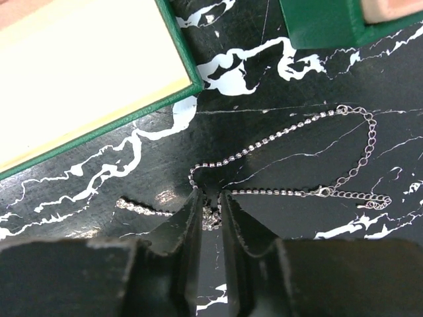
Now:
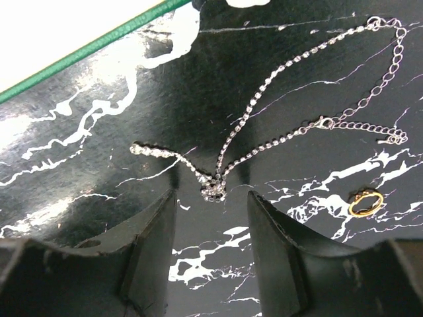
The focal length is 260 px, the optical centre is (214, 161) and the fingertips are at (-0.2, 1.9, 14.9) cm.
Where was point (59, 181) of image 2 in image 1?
[64, 233]
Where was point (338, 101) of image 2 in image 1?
[318, 171]
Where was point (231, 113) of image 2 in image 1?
[223, 178]
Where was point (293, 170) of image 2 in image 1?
[281, 230]
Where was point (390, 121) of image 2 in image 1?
[366, 188]
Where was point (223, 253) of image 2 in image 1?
[215, 308]
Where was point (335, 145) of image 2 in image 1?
[318, 208]
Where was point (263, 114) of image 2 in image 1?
[251, 180]
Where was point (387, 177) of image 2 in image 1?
[371, 239]
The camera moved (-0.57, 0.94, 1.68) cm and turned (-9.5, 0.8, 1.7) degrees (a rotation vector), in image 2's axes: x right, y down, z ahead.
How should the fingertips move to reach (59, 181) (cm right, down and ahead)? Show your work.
Same point in image 1: (64, 233)
Lens distortion: small
With the camera's turn undone = (64, 233) rotated by (9.5, -0.8, -1.7) degrees = (66, 193)
Parallax in y = 193 − 181 = 12 px
Pixels from centre = 193 − 161 = 32 px
Depth = (focal length × move down − pixels from centre × move ahead) ÷ parallax = (260 × 0.94 − 32 × 1.68) ÷ 12 = (244.4 − 53.76) ÷ 12 = 190.64 ÷ 12 = 15.9 cm
Right of the camera = (x − centre x) × depth ÷ focal length = (59 − 214) × 15.9 ÷ 260 = -9.5 cm
Down from the camera = (y − centre y) × depth ÷ focal length = (181 − 161) × 15.9 ÷ 260 = 1.2 cm
Offset = (right, down, depth) − fingertips = (-9.5, 1.2, 15.9) − (-0.2, 1.9, 14.9) = (-9.3, -0.7, 1.0) cm
Between the fingers? no
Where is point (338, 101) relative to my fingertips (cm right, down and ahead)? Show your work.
Same point in image 1: (318, 171)
Lens distortion: small
With the camera's turn undone = (318, 171) rotated by (9.5, -0.8, -1.7) degrees = (314, 125)
Parallax in x = 314 − 338 = -24 px
Pixels from centre = 314 − 214 = 100 px
Depth = (focal length × move right − pixels from centre × move ahead) ÷ parallax = (260 × (-0.57) − 100 × 1.68) ÷ (-24) = (-148.2 − 168) ÷ (-24) = -316.2 ÷ (-24) = 13.2 cm
Right of the camera = (x − centre x) × depth ÷ focal length = (338 − 214) × 13.2 ÷ 260 = 6.3 cm
Down from the camera = (y − centre y) × depth ÷ focal length = (101 − 161) × 13.2 ÷ 260 = -3.0 cm
Offset = (right, down, depth) − fingertips = (6.3, -3.0, 13.2) − (-0.2, 1.9, 14.9) = (6.5, -4.9, -1.7) cm
Between the fingers? no
